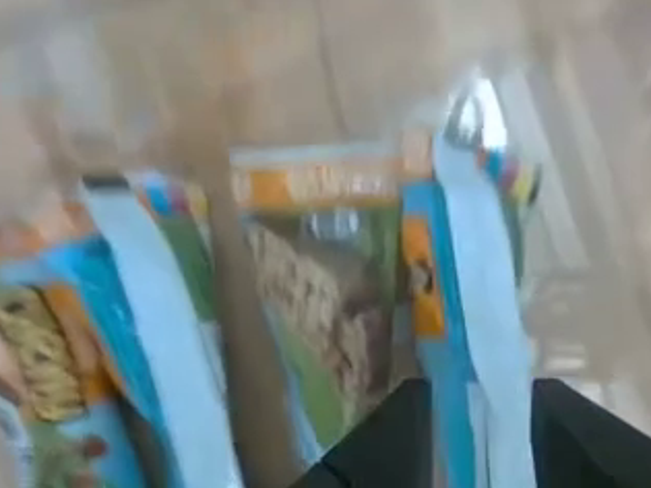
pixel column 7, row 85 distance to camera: 193 mm
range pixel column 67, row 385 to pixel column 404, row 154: 98 mm
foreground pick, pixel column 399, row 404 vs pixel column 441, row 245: pixel column 399, row 404
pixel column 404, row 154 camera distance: 174 mm
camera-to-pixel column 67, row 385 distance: 163 mm
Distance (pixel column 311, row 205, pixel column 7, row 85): 90 mm
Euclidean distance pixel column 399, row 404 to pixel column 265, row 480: 89 mm
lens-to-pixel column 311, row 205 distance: 168 mm
